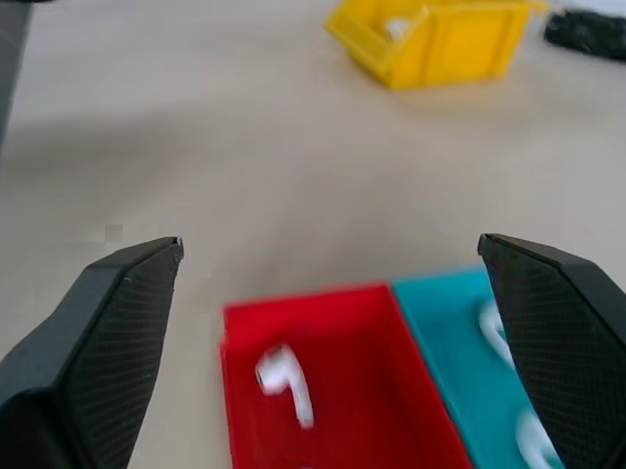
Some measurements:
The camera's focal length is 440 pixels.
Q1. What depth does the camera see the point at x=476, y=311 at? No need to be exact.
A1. 23 cm.

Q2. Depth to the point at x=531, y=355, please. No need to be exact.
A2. 8 cm.

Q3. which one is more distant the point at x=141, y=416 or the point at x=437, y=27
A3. The point at x=437, y=27.

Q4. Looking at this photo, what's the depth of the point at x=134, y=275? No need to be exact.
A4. 8 cm.

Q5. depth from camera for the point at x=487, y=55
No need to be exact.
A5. 45 cm.

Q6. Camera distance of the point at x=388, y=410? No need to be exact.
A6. 19 cm.

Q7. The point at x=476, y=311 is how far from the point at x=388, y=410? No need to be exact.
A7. 8 cm.

